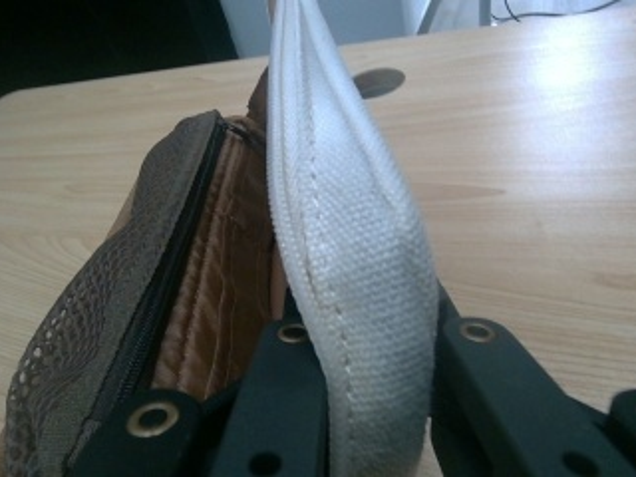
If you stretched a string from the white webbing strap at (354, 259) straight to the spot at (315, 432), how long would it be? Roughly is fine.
3cm
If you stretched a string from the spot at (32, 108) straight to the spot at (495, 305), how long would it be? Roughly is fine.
59cm
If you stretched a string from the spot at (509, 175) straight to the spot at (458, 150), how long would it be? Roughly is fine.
4cm
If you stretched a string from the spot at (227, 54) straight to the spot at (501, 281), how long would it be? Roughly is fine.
178cm
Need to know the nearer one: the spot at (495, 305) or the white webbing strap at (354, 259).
The white webbing strap at (354, 259)
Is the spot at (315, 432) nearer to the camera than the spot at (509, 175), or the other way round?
The spot at (315, 432)
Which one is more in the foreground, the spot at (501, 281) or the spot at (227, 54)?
The spot at (501, 281)
